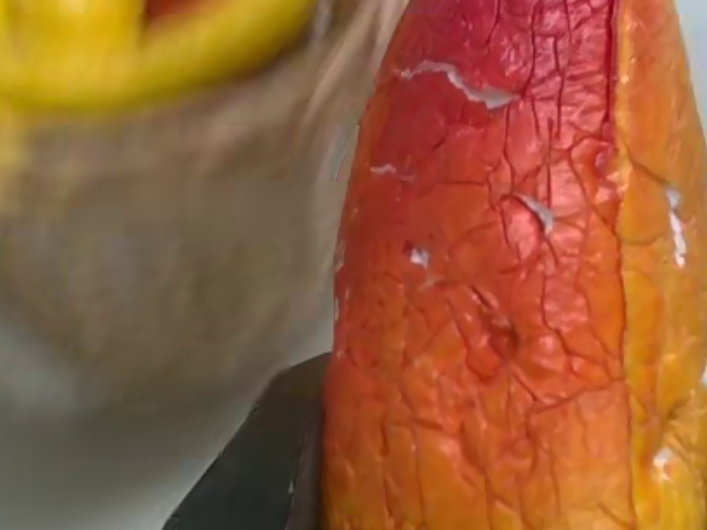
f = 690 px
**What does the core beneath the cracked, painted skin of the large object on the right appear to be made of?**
Pale foam or similar material

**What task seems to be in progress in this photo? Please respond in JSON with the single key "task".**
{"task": "handling or picking up an artificial fruit"}

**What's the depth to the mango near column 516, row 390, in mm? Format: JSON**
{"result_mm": 57}

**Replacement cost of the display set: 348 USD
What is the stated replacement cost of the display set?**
The stated replacement cost of the display set is 348 USD.

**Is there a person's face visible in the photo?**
No, there is no person's face visible in the photo.

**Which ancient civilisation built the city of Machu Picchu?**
Machu Picchu was built by the Inca civilisation.

